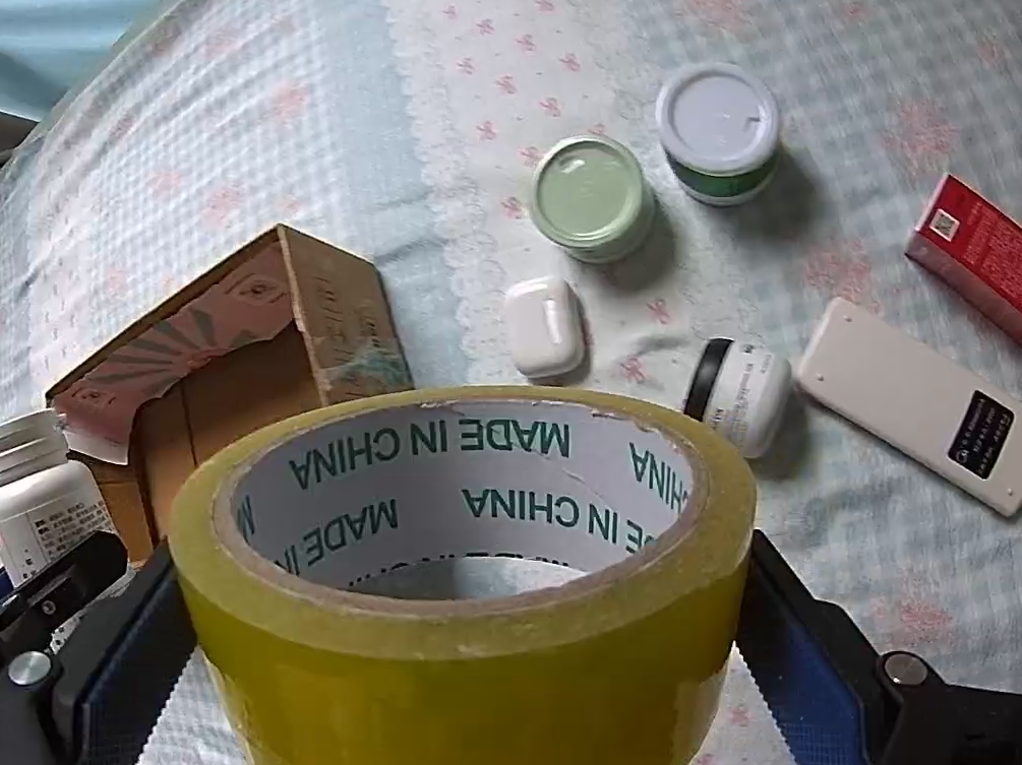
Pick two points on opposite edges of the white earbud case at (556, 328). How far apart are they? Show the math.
True span ≈ 4.3 cm
Edge pixels: (506, 335), (585, 325)
Span in pixels = sqrt((585 - 506)^2 + (335 - 325)^2) = 80 px
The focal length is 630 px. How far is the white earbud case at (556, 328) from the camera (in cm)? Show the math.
Distance from the camera = focal length * true span / span in pixels = 630 * 4.3 / 80 = 33.9 cm
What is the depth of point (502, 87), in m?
0.359
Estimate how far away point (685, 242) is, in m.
0.303
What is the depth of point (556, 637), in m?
0.065
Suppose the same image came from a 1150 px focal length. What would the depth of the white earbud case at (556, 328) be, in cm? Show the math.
Distance from the camera = focal length * true span / span in pixels = 1150 * 4.3 / 80 = 61.8 cm
